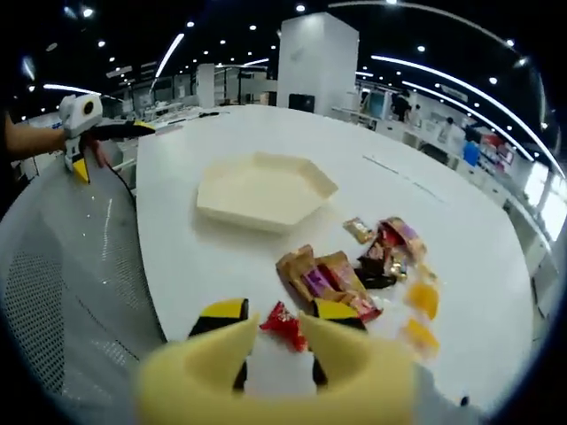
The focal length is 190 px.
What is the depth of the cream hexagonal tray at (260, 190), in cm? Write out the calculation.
Physical size ≈ 19.7 cm
Edge pixels: (202, 180), (325, 201)
Apparent size = sqrt((325 - 202)^2 + (201 - 180)^2) = 125 px
Depth = focal length * physical size / apparent size = 190 * 19.7 / 125 = 29.9 cm
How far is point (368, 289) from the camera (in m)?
0.17
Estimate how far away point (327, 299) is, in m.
0.14
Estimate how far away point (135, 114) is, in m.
3.85
